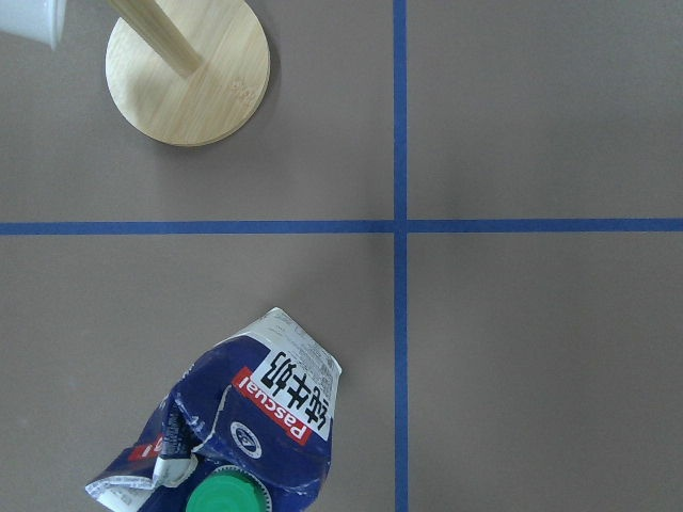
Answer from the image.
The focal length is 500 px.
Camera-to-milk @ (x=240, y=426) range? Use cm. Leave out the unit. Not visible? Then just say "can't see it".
21.2
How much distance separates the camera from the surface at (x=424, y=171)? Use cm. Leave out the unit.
38.1
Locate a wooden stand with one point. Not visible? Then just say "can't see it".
(x=187, y=69)
